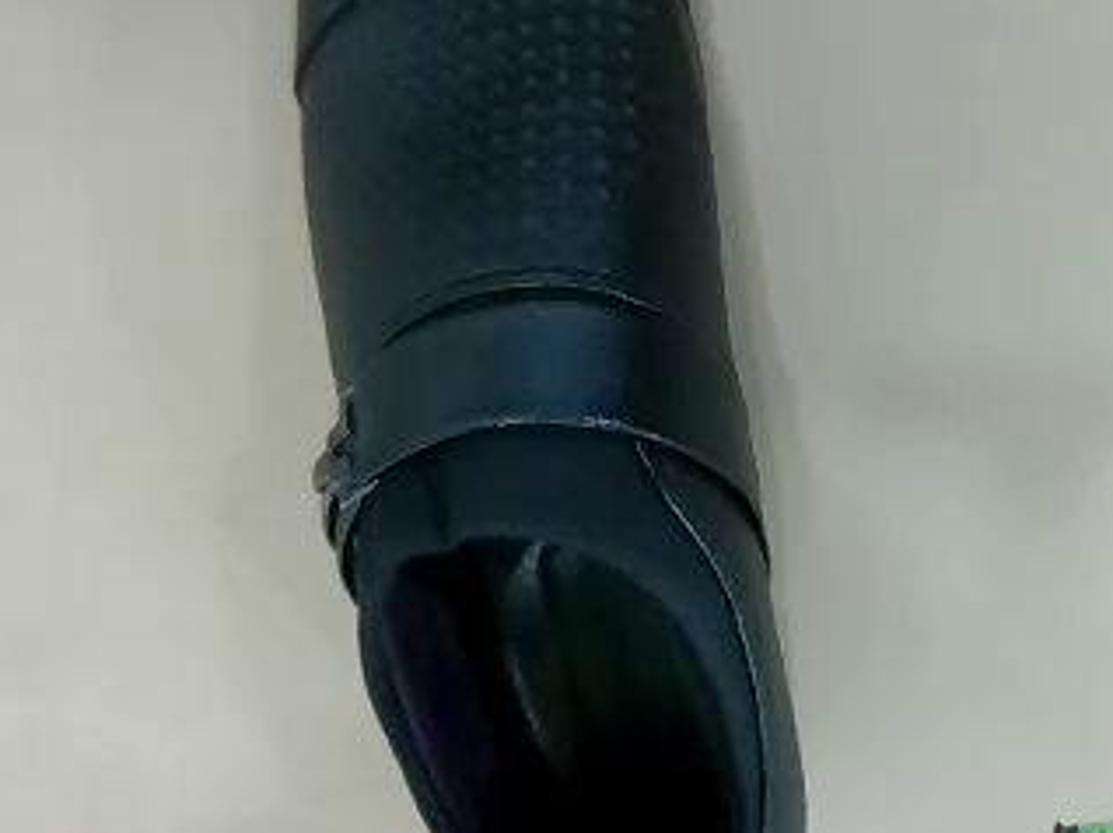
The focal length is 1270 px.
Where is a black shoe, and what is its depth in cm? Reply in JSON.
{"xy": [544, 467], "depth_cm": 18.8}
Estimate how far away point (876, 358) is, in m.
0.279
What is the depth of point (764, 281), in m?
0.277
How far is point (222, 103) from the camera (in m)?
0.276
